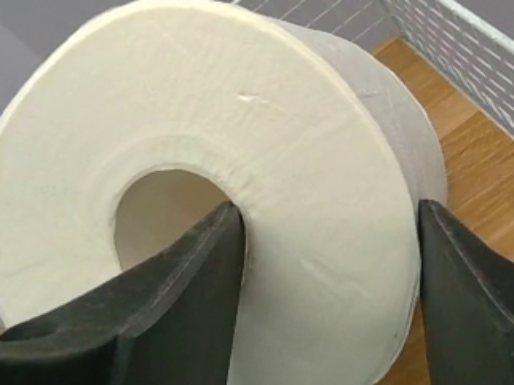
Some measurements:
Operator: Lateral offset, tool tip to the big white paper towel roll at (x=177, y=106)? No need to be exact.
Robot: 3 centimeters to the left
Operator: Along the approach direction, how far is the big white paper towel roll at (x=177, y=106) past the fingertips? No need to be exact.
Robot: 1 centimeter
